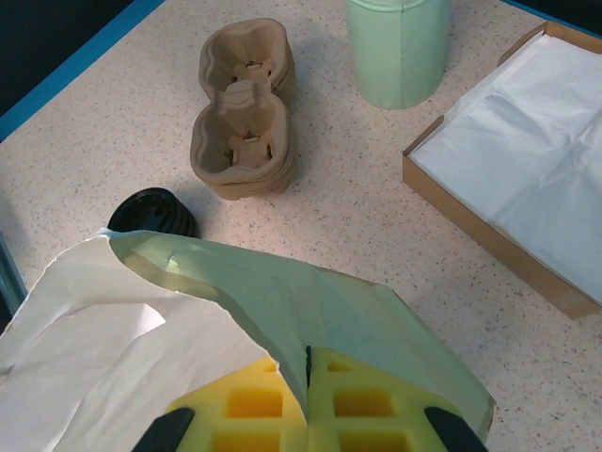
**Question:** Between point (494, 358) and point (28, 30), which is at greater depth?
A. point (28, 30)
B. point (494, 358)
**Answer:** A

**Question:** Is point (513, 25) nearer than 20 cm to the camera or not?
A. No
B. Yes
**Answer:** A

**Question:** Depth of point (54, 148) from the viewer?
A. 98.7 cm
B. 168.5 cm
C. 57.8 cm
**Answer:** C

**Question:** farther from camera: point (349, 273) or point (327, 413)?
A. point (349, 273)
B. point (327, 413)
**Answer:** A

**Question:** Estimate how far from the lens point (564, 369) is.
A. 31.0 cm
B. 16.3 cm
C. 58.8 cm
**Answer:** A

**Question:** How far would I have to move to get from point (327, 413) to point (54, 148) in a straight line?
A. 15.8 cm
B. 67.1 cm
C. 32.5 cm
**Answer:** B

**Question:** Estimate the distance that separates point (28, 30) and point (564, 369).
A. 86.7 cm
B. 55.2 cm
C. 22.3 cm
D. 35.1 cm
**Answer:** A

